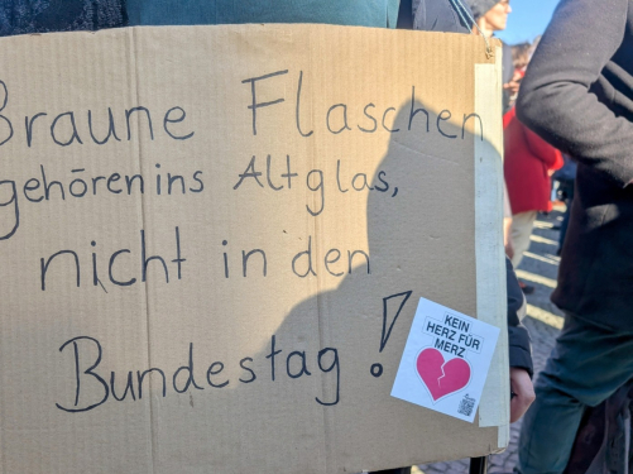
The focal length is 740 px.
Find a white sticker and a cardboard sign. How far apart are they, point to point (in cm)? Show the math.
White sticker: at (445, 360), depth: about 80.1 cm
Cardboard sign: at (192, 258), depth: about 75.3 cm
Gap in the image plane: about 29.2 cm
Depth gap = 80.1 - 75.3 = 4.8 cm
Straight-line distance = sqrt(gap in the image plane^2 + depth gap^2) = sqrt(29.2^2 + 4.8^2) = 29.6 cm
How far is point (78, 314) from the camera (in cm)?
74.6
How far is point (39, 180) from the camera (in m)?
0.738
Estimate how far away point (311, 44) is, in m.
0.762
